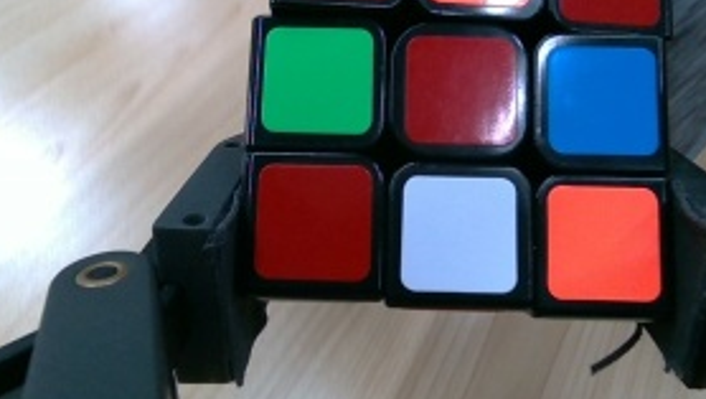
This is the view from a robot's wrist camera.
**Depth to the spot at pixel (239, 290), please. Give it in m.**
0.082 m

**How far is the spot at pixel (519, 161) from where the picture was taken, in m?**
0.084 m

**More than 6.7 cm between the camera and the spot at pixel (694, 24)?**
yep

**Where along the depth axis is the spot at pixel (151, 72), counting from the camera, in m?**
0.293 m

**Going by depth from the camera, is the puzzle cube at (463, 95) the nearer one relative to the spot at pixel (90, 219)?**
yep

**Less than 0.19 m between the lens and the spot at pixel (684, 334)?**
yep

